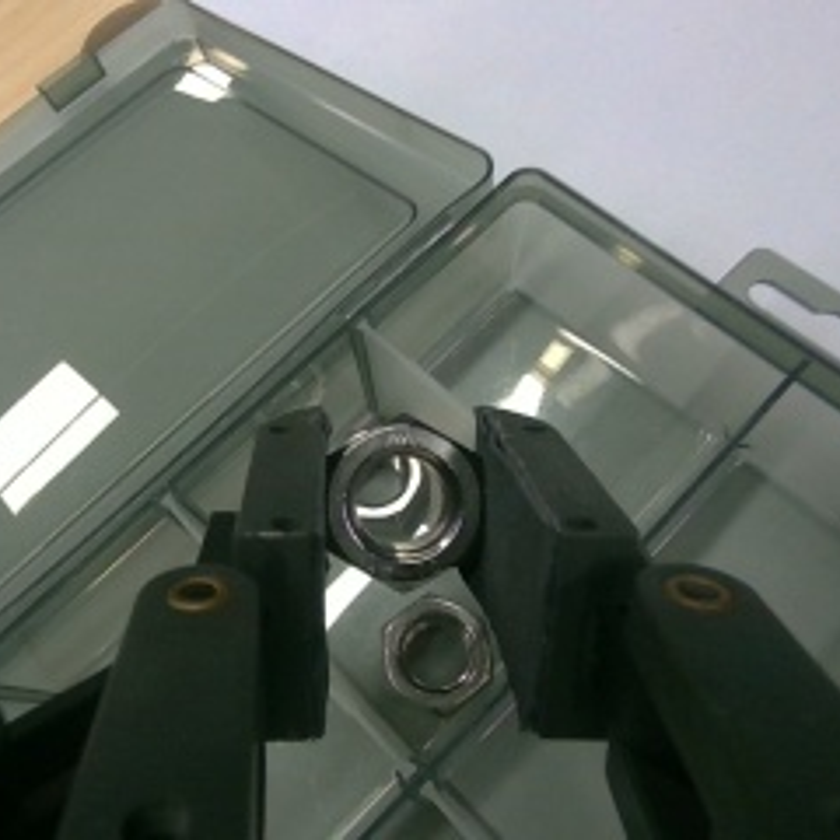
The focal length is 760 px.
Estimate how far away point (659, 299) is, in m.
0.147
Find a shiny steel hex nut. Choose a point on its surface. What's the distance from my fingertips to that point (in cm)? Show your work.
Where the fingertips would meet: at (404, 469), depth ≈ 11.4 cm
Shiny steel hex nut: at (428, 687), depth ≈ 15.3 cm
Ahead = object depth − fingertip depth = 15.3 − 11.4 = 3.9 cm
Right of the fingertips ≈ 0.8 cm
Down from the fingertips ≈ 4.7 cm
Distance = √(ahead² + right² + down²) = √(3.9² + 0.8² + 4.7²) = 6.2 cm
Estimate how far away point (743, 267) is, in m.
0.147
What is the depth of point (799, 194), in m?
0.189
